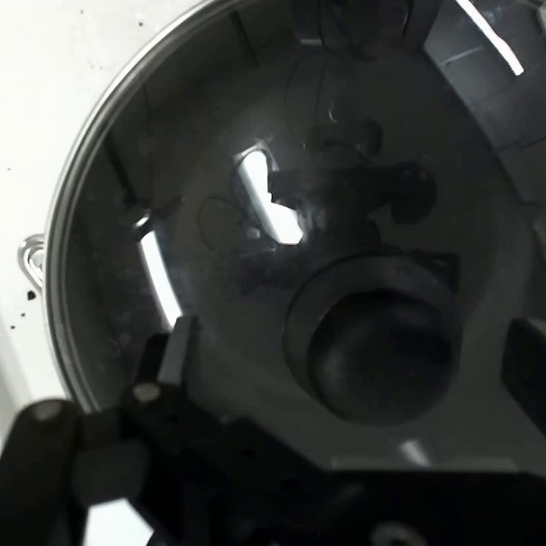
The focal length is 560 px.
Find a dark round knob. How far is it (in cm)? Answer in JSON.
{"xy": [381, 351], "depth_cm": 15.6}
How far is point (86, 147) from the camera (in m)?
0.216
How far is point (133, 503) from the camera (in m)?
0.116
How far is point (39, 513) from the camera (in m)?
0.083
